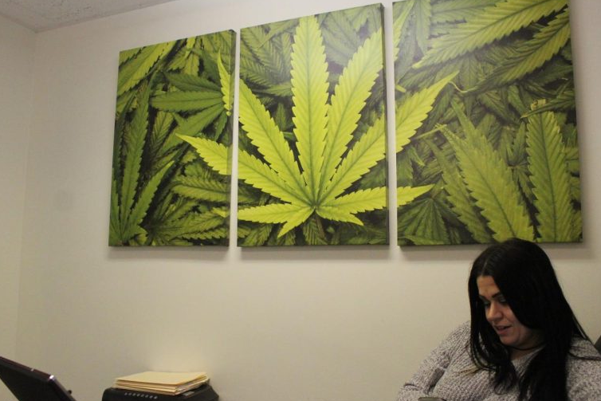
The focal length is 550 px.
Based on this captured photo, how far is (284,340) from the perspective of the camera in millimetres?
2566

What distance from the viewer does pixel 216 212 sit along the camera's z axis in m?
2.71

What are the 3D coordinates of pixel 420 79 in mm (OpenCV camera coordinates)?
(519, -525, 2382)

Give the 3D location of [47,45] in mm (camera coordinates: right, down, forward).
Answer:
(-1586, -969, 3407)

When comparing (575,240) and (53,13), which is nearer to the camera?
(575,240)

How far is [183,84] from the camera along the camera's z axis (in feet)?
9.47

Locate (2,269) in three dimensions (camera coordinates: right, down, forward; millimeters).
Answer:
(-1723, 397, 3166)

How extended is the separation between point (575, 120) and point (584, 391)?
3.59ft

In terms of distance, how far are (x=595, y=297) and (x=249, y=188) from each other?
1521 mm

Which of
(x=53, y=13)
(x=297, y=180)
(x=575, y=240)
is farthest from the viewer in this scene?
(x=53, y=13)

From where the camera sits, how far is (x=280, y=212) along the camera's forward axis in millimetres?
2576

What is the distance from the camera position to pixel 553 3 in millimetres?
2200

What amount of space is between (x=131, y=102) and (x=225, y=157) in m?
0.70

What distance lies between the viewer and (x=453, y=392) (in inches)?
67.2

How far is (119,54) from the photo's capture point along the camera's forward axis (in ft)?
10.2

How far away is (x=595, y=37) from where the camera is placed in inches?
85.4

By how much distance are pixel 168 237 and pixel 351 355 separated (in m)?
1.10

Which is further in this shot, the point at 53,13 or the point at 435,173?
the point at 53,13

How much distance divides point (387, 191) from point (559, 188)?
68 cm

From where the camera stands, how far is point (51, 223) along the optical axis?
3208 mm

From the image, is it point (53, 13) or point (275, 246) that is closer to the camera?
point (275, 246)

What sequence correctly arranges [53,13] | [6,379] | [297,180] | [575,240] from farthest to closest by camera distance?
[53,13], [297,180], [575,240], [6,379]

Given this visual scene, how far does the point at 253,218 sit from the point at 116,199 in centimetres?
85
